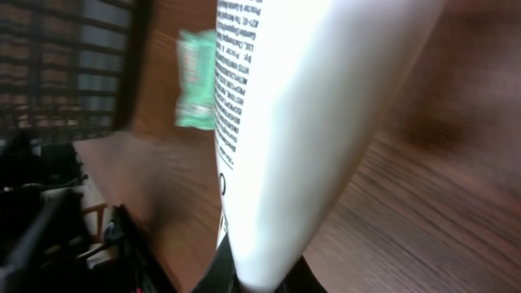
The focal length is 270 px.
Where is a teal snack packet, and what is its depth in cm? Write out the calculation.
Position in the image: (196, 44)
Endpoints: (194, 127), (196, 33)
Size in the image = sqrt((196 - 194)**2 + (127 - 33)**2) = 94 px
True size ~ 11.3 cm
Distance = focal length * true size / size in the image = 270 * 11.3 / 94 = 32.5 cm
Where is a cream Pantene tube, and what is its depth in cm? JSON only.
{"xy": [315, 57], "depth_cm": 5.6}
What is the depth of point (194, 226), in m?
0.379
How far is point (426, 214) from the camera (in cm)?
18.7
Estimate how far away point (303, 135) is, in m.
0.061
